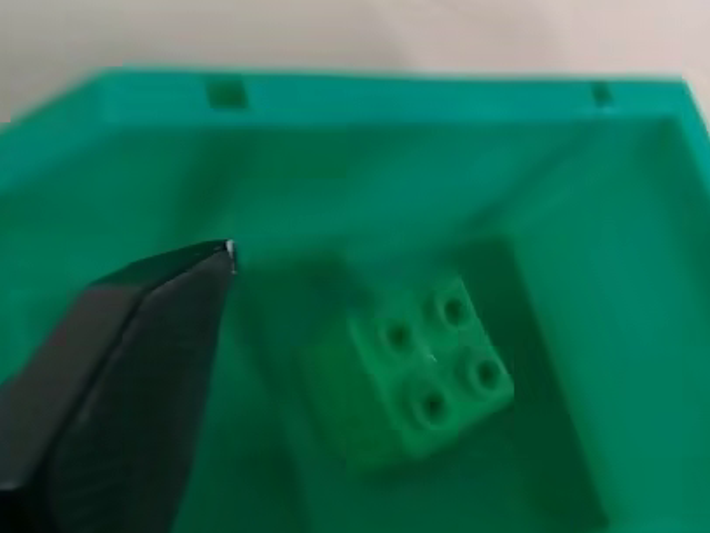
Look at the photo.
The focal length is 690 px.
What depth does the camera see the teal bin near (611, 467) at (centimetres)? A rough figure will do.
22 cm

What depth does the camera see the green block near (406, 373) at (centimetres)? A rough figure will do.
18 cm

Do you know how wide the green block near (406, 373) is (centimetres)? A rough figure will do.
5 cm

